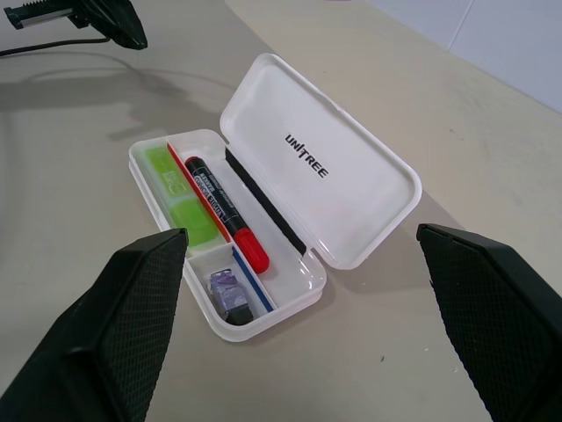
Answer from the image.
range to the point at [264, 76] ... 32.4 centimetres.
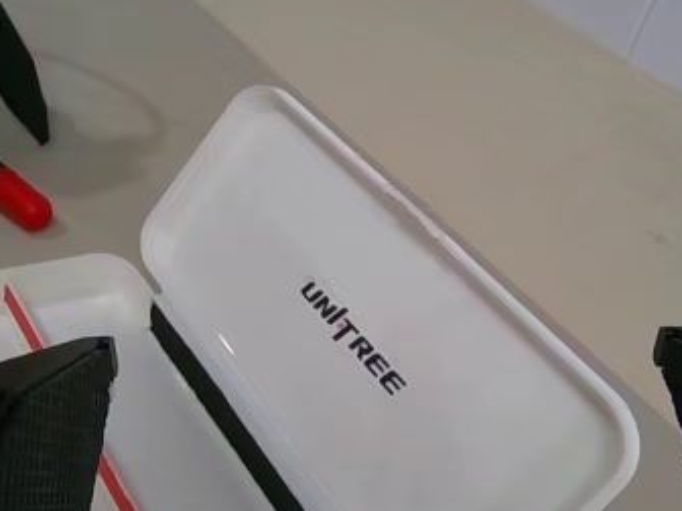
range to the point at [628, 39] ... 74.6 centimetres.
